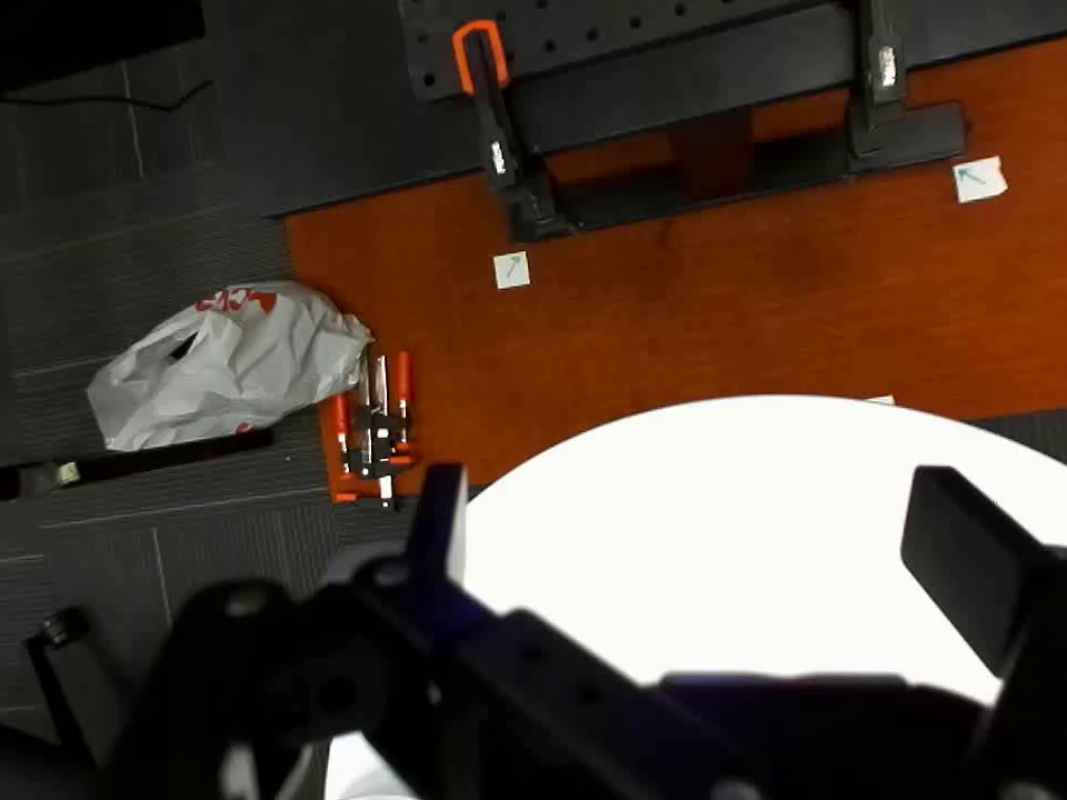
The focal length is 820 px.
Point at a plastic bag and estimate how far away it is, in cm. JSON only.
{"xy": [235, 366], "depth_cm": 115.8}
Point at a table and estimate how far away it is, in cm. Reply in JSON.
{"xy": [758, 468], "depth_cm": 48.5}
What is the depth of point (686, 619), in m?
0.500
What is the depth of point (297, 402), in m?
1.267
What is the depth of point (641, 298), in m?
1.225
